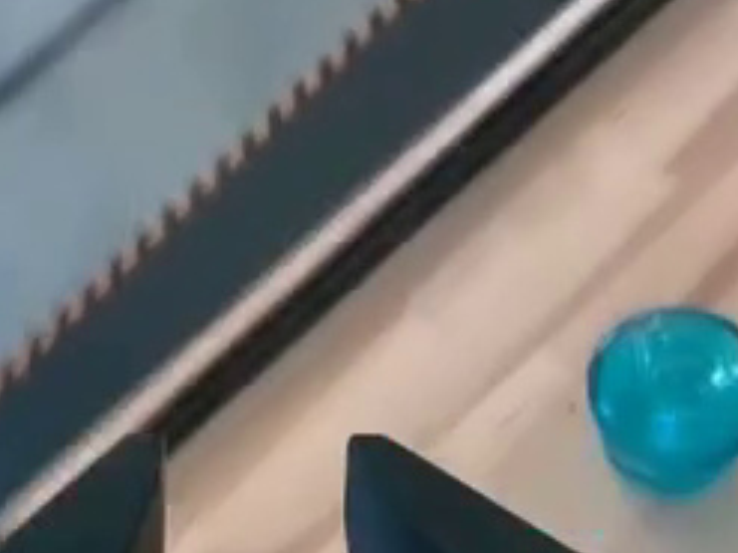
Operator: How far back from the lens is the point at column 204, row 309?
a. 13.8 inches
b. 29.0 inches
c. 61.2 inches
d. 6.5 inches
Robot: c. 61.2 inches
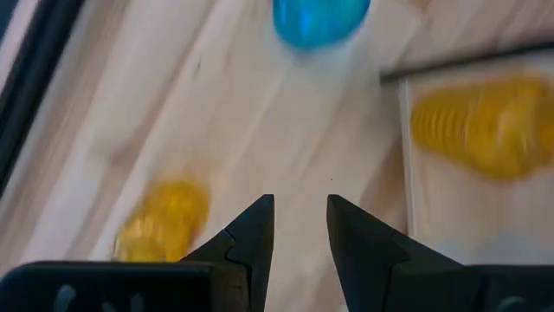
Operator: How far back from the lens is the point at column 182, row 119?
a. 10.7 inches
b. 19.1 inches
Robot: a. 10.7 inches
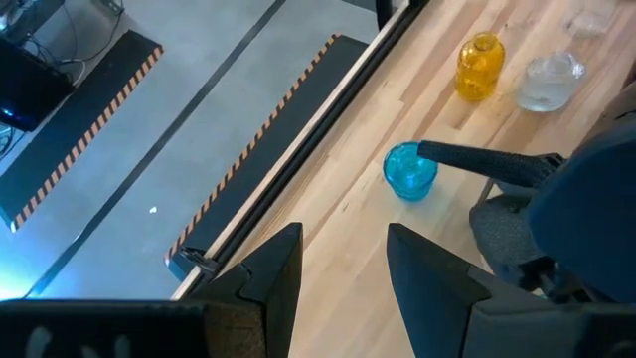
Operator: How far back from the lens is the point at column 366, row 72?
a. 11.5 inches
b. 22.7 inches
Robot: b. 22.7 inches
